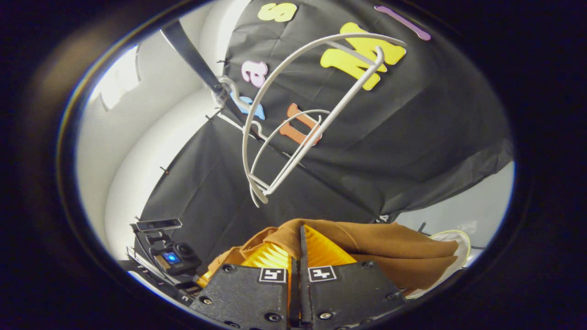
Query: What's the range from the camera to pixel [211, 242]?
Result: 1.041 metres
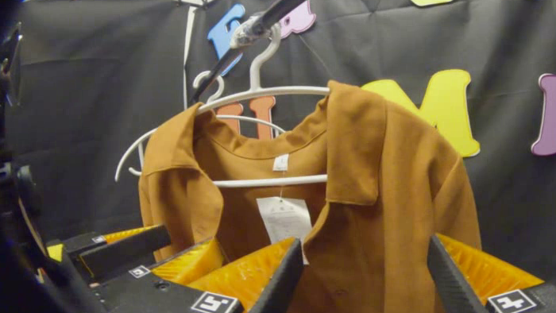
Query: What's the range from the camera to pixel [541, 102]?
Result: 0.447 metres
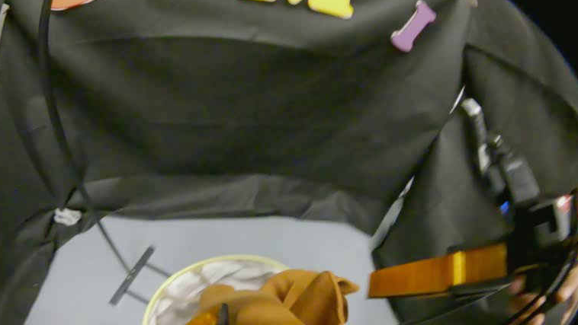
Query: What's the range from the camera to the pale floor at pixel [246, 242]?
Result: 0.911 metres
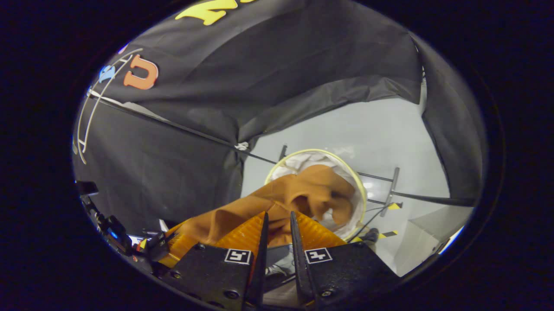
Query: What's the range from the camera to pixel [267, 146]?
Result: 1.018 metres
